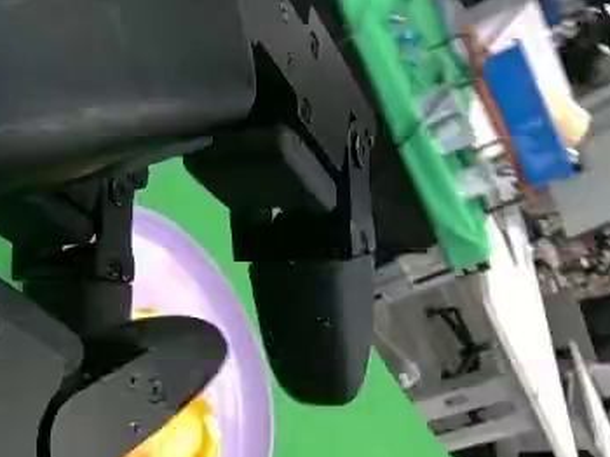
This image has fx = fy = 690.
Is it the spot at (558, 419) or the spot at (408, 335) that's closer to the camera? The spot at (558, 419)
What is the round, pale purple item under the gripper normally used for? It looks like a plate or shallow dish, which is normally used for holding food.
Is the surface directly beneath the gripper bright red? No, it's green.
Tell me the distance from the viewpoint to the spot at (481, 203). Answer in centimeters. Around 121.0 cm
Going by depth from the camera, is the spot at (596, 332) the nearer one relative to the plate near (234, 428)? (yes/no) No
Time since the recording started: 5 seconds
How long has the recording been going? The recording has been going for 5 seconds.
how far away is the spot at (457, 161) from the camera in this shot
Answer in centimeters. Around 117.8 cm
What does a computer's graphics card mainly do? It mainly processes and renders the images shown on the screen.
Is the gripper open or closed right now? The gripper is open, with a gap between its two dark fingers.
